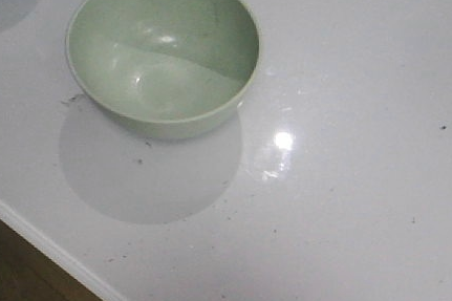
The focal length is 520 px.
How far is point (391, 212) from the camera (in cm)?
38.9
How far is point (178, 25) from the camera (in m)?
0.412
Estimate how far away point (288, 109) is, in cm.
41.6
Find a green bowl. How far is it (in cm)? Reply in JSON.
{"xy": [164, 55], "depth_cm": 42.4}
